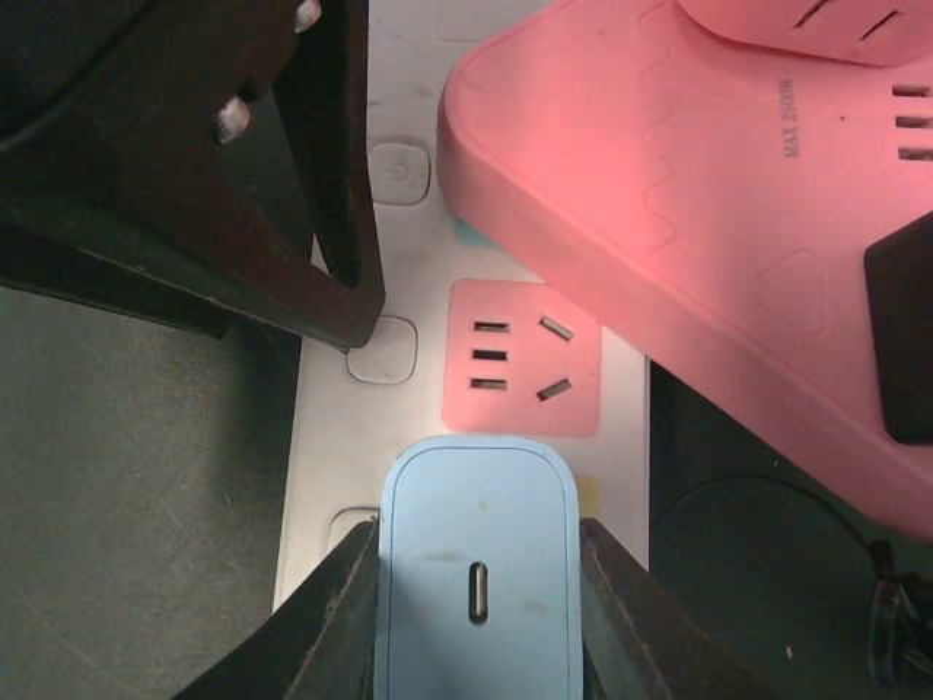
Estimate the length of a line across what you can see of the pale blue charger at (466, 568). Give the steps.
True span: about 3.0 cm
Edge pixels: (381, 568), (579, 568)
Span in the image = 579 - 381 = 198 px
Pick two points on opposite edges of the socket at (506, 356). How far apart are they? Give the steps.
True span: about 3.3 cm
Edge pixels: (448, 354), (599, 361)
Span in the image = sqrt((599 - 448)^2 + (361 - 354)^2) = 151 px
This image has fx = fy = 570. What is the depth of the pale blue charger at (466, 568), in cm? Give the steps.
Distance from the camera = focal length * true span / span in the image = 570 * 3.0 / 198 = 8.6 cm
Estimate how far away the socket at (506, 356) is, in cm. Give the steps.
Distance from the camera = focal length * true span / span in the image = 570 * 3.3 / 151 = 12.5 cm
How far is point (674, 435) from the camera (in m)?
0.152
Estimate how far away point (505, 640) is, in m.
0.082
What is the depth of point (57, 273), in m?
0.104
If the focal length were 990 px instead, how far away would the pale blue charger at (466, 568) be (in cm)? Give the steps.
Distance from the camera = focal length * true span / span in the image = 990 * 3.0 / 198 = 15.0 cm
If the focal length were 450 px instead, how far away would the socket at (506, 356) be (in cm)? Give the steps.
Distance from the camera = focal length * true span / span in the image = 450 * 3.3 / 151 = 9.8 cm
